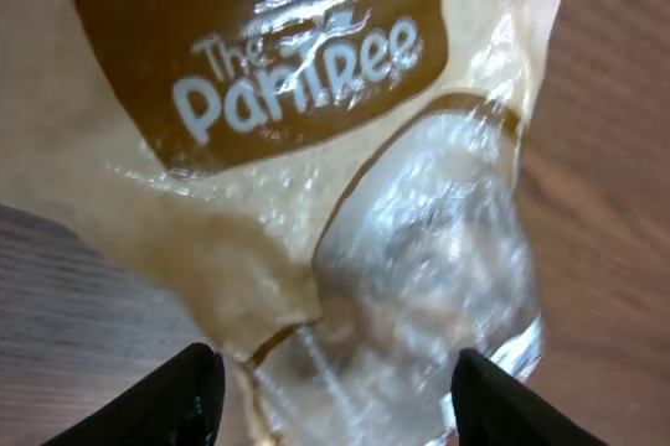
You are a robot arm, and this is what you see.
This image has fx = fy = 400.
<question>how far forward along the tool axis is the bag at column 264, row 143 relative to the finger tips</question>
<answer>Roughly 44 mm.</answer>
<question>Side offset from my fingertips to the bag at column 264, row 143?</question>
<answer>Roughly 19 mm left.</answer>
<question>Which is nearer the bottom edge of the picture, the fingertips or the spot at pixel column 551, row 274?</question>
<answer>The fingertips are nearer the bottom of the picture than the spot at pixel column 551, row 274.</answer>
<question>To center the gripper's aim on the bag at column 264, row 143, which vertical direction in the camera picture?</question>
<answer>Head up to aim at the bag at column 264, row 143.</answer>
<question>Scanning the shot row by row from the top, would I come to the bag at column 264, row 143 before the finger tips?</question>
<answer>Yes.</answer>
